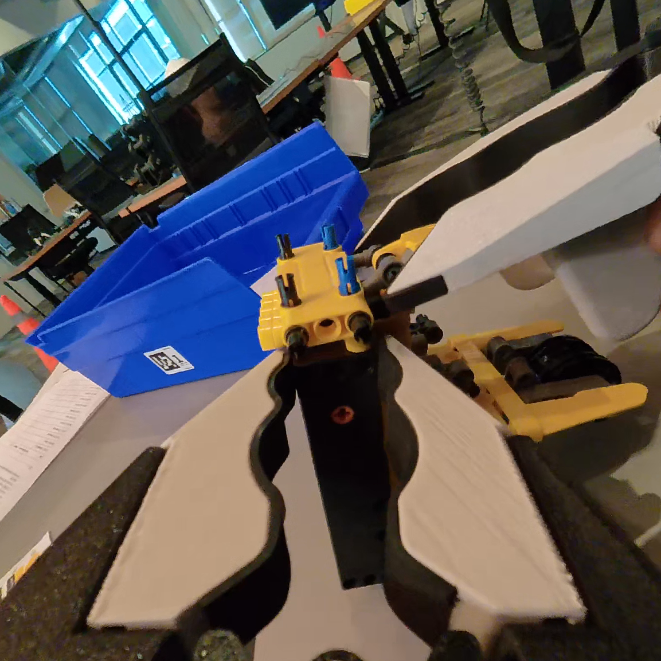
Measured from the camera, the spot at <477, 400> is 0.154 metres away.
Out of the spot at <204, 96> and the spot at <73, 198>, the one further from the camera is the spot at <73, 198>.
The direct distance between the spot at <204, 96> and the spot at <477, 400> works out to 2.079 metres.
